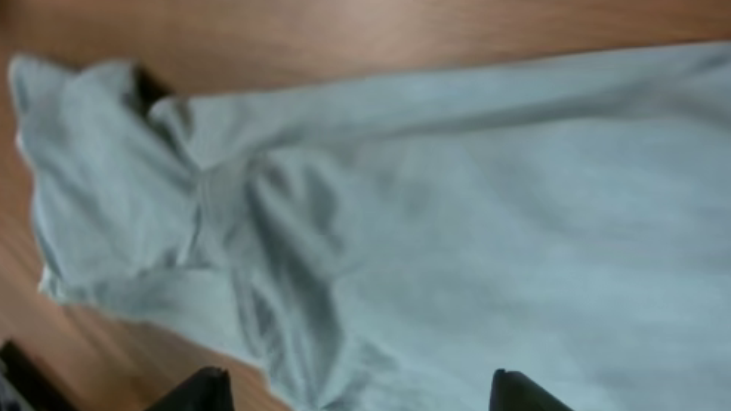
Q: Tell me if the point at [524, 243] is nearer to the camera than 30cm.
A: yes
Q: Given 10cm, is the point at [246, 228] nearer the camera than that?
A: no
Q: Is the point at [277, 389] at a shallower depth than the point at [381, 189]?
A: no
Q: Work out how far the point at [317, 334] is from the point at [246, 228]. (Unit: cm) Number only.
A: 6.7
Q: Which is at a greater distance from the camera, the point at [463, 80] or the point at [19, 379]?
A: point at [19, 379]
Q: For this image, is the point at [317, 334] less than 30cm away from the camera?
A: yes
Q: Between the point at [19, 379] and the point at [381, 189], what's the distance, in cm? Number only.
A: 48.0
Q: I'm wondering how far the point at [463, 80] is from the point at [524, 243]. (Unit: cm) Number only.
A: 6.3
